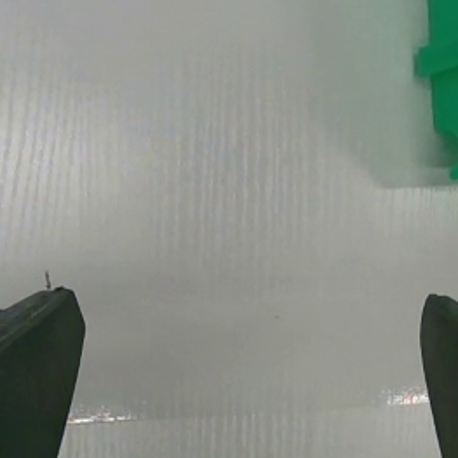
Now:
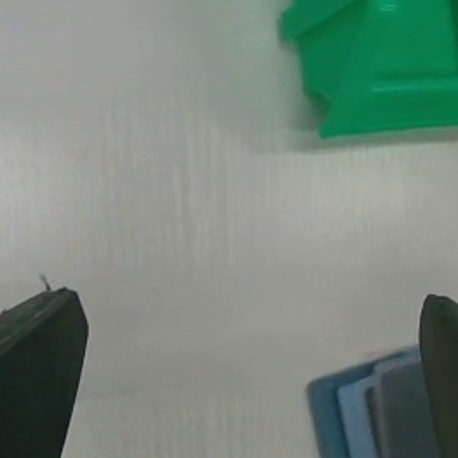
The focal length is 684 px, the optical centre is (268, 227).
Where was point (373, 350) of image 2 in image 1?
out of view
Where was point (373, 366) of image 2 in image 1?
out of view
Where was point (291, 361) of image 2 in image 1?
[400, 396]
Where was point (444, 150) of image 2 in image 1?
out of view
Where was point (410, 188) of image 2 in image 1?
out of view
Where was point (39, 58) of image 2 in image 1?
[185, 84]
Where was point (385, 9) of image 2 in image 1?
out of view
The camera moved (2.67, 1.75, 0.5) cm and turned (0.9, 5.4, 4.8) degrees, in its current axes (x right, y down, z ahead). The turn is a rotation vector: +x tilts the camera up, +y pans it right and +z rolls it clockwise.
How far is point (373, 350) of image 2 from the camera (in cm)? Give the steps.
In image 1: out of view, so can't triangulate
Depth ~ 33.6 cm
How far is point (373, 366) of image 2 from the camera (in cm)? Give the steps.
In image 1: out of view, so can't triangulate
Depth ~ 33.5 cm
